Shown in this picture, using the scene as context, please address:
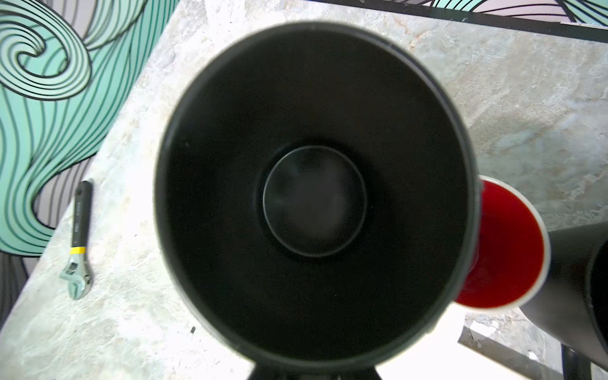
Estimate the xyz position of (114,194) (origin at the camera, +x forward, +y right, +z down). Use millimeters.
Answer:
(320, -297, 11)

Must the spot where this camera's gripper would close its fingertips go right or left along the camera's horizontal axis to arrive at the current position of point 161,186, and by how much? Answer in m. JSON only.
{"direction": "left", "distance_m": 0.040}

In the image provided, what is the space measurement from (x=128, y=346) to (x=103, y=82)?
388 mm

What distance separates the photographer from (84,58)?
336 millimetres

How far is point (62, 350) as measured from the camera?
0.919 ft

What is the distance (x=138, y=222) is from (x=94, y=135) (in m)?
0.206

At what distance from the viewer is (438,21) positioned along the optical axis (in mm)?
274

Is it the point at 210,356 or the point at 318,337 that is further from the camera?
the point at 210,356

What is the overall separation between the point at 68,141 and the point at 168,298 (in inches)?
12.06

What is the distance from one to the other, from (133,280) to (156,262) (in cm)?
3.8

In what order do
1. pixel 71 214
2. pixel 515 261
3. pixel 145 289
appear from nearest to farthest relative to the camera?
pixel 515 261 < pixel 145 289 < pixel 71 214

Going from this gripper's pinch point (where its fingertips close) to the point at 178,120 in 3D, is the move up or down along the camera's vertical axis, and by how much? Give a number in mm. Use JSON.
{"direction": "up", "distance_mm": 67}

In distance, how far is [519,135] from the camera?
226mm

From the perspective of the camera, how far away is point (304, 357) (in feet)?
0.190

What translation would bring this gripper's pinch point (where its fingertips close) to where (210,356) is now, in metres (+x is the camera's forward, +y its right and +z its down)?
(0.146, -0.115, 0.128)

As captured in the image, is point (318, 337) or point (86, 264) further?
point (86, 264)

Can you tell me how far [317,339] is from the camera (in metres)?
0.066

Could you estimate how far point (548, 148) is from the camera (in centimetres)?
21.8

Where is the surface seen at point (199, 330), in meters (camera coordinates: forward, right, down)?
(0.250, -0.133, 0.157)

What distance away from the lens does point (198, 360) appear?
24.3 cm

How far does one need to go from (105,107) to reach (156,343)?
0.376 m

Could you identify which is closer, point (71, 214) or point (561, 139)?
point (561, 139)

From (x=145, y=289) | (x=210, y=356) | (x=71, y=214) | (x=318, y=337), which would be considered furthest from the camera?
(x=71, y=214)

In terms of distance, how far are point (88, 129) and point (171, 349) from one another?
36.6 centimetres

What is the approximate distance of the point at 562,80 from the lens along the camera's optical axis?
0.751ft

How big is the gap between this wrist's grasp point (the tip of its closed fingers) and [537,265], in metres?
0.148

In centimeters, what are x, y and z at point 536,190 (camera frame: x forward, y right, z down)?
(21.2, 22.2, 0.3)
